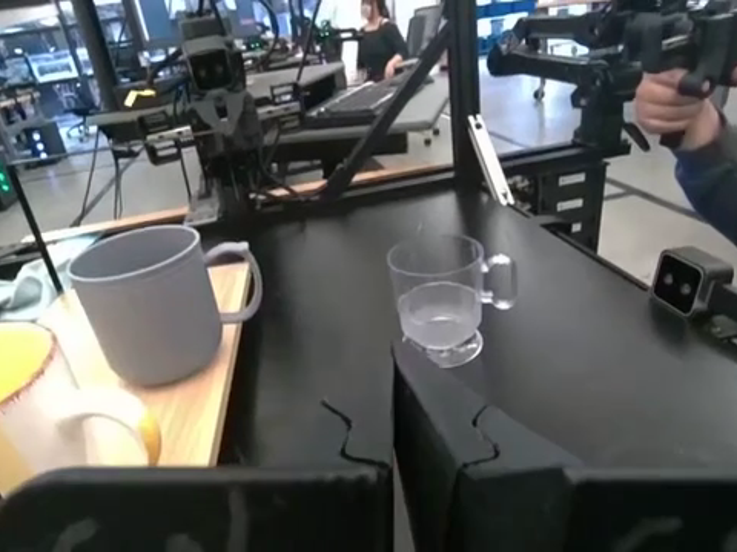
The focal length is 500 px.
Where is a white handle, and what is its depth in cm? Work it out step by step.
Location: (106, 404)
Edge pixels: (67, 397), (160, 438)
Apparent span = sqrt((160 - 67)^2 + (438 - 397)^2) = 102 px
True span ≈ 4.2 cm
Depth = focal length * true span / apparent span = 500 * 4.2 / 102 = 20.6 cm
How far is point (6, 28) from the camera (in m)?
4.11
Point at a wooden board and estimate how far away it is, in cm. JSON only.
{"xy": [189, 404], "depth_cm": 33.1}
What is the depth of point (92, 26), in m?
1.08
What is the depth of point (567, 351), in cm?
38.5
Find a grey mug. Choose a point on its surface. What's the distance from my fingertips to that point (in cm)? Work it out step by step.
Where the fingertips would meet: at (391, 367), depth ≈ 11.0 cm
Grey mug: at (142, 282), depth ≈ 30.7 cm
Forward = object depth - fingertip depth = 30.7 - 11.0 = 19.7 cm
Right of the fingertips ≈ -13.6 cm
Down from the fingertips ≈ -1.8 cm
Distance = sqrt(forward^2 + right^2 + down^2) = sqrt(19.7^2 + (-13.6)^2 + (-1.8)^2) = 24.0 cm
